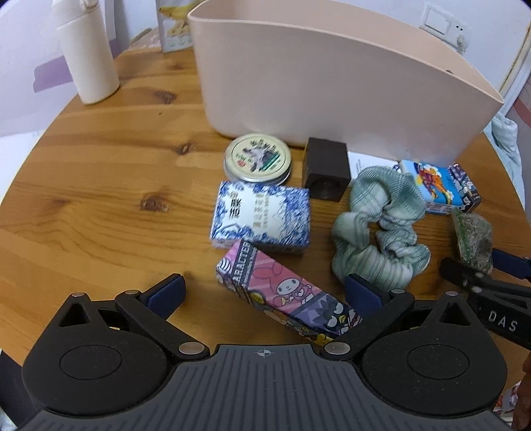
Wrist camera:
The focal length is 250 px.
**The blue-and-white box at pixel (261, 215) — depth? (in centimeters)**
16.1 centimeters

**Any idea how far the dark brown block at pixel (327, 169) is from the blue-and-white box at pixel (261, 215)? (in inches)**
2.4 inches

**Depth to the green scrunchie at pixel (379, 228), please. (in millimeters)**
185 millimeters

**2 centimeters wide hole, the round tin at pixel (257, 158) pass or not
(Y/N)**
N

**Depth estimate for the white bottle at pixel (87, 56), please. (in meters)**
0.202 meters

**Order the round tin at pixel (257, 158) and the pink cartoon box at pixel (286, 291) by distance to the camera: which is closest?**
The pink cartoon box

